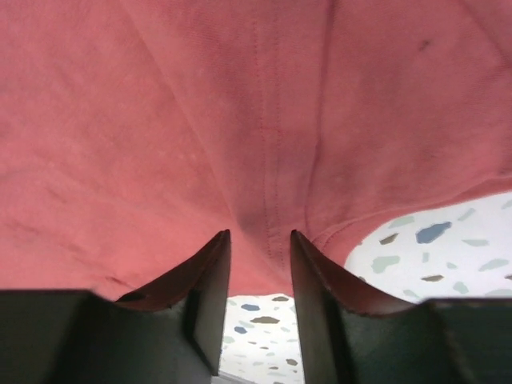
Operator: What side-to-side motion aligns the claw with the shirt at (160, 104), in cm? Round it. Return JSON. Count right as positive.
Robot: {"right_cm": -4}
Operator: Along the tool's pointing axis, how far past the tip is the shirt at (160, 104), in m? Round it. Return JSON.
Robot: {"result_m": 0.04}
